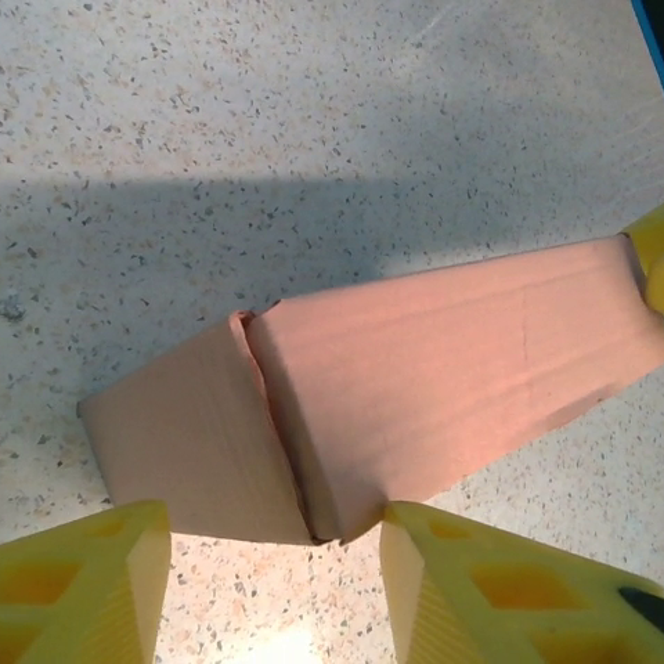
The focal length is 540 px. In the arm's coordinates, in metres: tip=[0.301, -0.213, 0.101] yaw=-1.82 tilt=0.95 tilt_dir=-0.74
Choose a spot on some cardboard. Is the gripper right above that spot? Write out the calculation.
Cardboard: at (407, 381)
Spot straight below the gripper: (274, 529)
Gap right in the image ≈ 0.021 m
Gap up in the image ≈ 0.026 m
Image right, in the arm's axes = (cos(yaw), sin(yaw)) = (cos(-1.82), sin(-1.82)) = (-0.247, -0.969)
Image up, in the arm's axes = (-sin(yaw), cos(yaw)) = (0.969, -0.247)
Move = gap right · image right + gap up · image up = 0.021 · (-0.247, -0.969) + 0.026 · (0.969, -0.247) = (0.020, -0.027) m
Goal = tip + move = (0.301, -0.213) + (0.020, -0.027) = (0.321, -0.240) m
Distance to move = √(0.020² + (-0.027)²) = 0.034 m
Lined up (within 0.02 m)? 0.034 ≥ 0.02, so no
